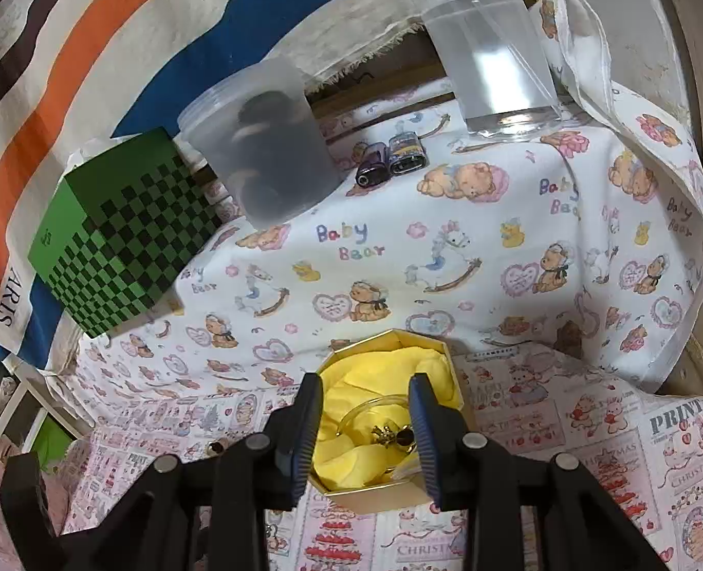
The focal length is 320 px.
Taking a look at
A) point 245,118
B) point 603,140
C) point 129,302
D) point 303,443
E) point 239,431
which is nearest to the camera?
point 303,443

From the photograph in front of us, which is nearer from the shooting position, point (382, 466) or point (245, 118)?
point (382, 466)

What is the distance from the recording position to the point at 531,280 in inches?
7.14

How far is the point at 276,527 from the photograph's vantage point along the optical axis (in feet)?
0.55

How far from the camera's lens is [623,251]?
0.15 meters

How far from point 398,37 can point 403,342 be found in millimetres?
224

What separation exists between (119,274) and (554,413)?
0.33 meters

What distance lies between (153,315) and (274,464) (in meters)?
0.25

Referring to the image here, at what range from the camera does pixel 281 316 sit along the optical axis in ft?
0.77

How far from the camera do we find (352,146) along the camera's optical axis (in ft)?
0.83

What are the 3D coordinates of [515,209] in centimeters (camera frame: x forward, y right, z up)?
(15.4, 9.0, 4.3)

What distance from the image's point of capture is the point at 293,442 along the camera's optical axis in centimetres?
7.6

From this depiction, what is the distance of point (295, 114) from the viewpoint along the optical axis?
0.18 meters

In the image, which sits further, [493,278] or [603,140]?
[493,278]

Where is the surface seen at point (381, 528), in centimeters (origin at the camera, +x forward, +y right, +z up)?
(14.6, 1.6, -14.4)

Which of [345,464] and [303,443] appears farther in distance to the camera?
[345,464]

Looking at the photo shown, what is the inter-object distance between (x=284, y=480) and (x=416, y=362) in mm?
153

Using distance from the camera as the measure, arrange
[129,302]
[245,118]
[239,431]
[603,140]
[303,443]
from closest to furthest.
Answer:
[303,443], [603,140], [245,118], [129,302], [239,431]

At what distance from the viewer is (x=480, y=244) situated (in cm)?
16.9

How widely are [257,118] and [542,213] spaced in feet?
0.59

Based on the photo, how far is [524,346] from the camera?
8.36 inches

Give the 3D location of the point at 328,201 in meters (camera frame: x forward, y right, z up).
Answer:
(0.199, -0.015, 0.055)

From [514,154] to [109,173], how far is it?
28.8 cm
